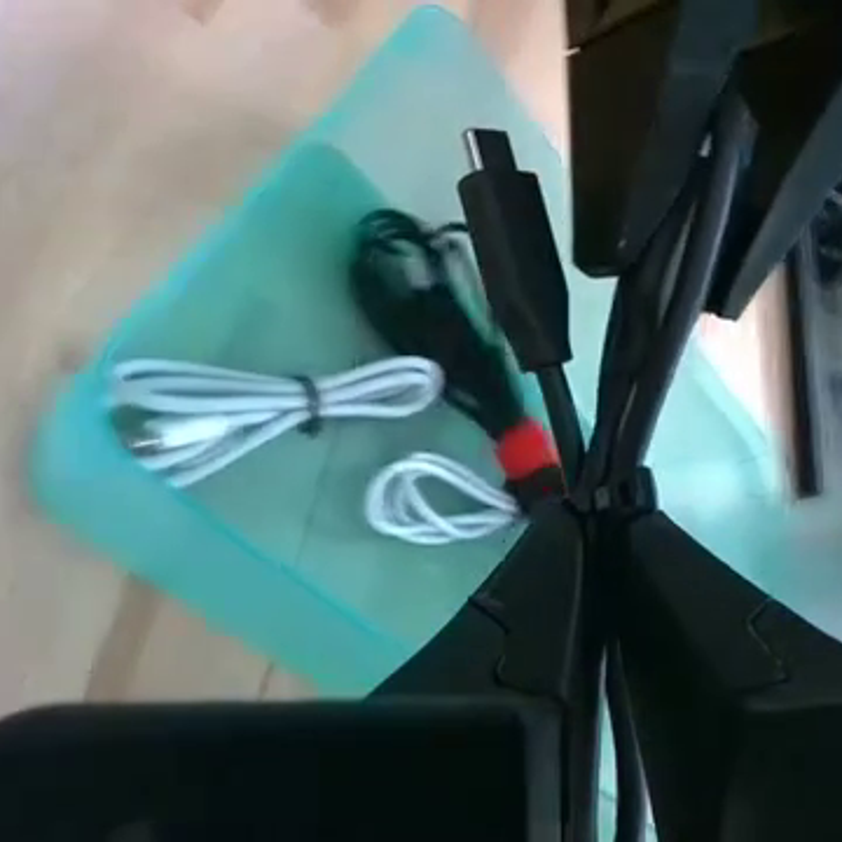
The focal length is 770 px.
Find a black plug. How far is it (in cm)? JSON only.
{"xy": [508, 223], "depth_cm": 11.7}
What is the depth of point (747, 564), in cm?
36.0
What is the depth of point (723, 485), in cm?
38.2
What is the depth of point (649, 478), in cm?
10.6
